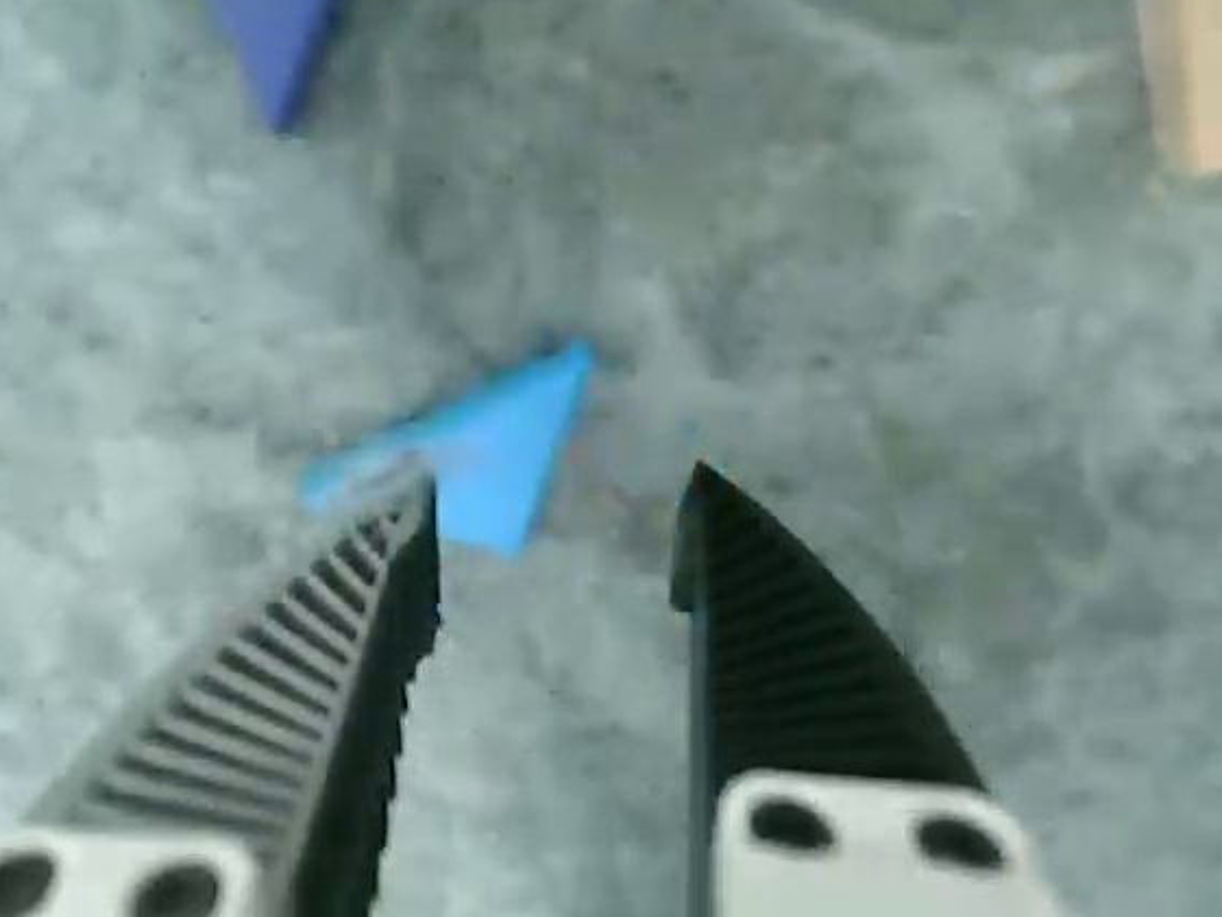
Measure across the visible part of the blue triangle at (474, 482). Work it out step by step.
Physical size ≈ 2.4 cm
Edge pixels: (440, 410), (508, 554)
Size in the image = √((508 - 440)² + (554 - 410)²) = 159 px
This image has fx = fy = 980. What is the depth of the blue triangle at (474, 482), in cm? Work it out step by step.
Depth = focal length · physical size / size in the image = 980 · 2.4 / 159 = 14.8 cm
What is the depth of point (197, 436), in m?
0.15
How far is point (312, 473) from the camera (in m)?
0.15
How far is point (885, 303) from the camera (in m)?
0.14
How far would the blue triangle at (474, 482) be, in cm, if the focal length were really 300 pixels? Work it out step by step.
Depth = focal length · physical size / size in the image = 300 · 2.4 / 159 = 4.5 cm
